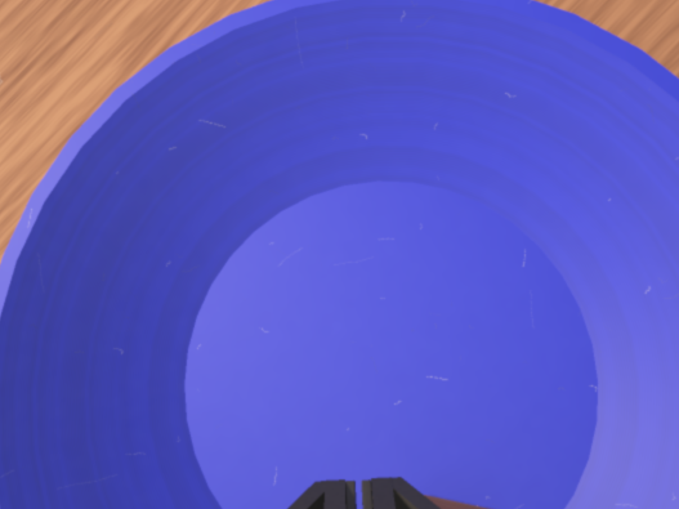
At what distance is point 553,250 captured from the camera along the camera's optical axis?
132 mm

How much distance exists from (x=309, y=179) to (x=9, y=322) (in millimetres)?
62

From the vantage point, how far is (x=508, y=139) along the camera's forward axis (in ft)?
0.43

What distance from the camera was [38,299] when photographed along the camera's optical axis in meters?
0.13

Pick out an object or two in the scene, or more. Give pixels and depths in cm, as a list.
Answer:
- plate (380, 291): 13.7 cm

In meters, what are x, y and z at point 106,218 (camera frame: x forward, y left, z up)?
(0.134, 0.045, 0.007)

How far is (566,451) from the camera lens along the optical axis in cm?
12.8

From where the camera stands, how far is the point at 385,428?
13.4cm

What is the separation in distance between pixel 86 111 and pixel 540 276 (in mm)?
105

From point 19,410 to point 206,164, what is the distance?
57mm

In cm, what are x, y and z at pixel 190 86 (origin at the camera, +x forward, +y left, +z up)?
(13.1, 2.8, 3.1)

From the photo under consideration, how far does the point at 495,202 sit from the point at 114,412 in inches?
3.32

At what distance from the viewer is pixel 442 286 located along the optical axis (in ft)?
0.44

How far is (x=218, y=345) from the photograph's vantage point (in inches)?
5.56

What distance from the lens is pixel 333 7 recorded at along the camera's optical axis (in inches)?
4.93
